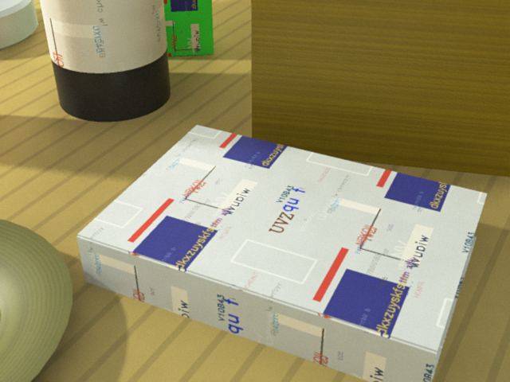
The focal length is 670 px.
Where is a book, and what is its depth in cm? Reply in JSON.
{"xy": [292, 251], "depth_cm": 32.9}
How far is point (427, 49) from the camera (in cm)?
40.2
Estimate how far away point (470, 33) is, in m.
0.392
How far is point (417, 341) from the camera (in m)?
0.282
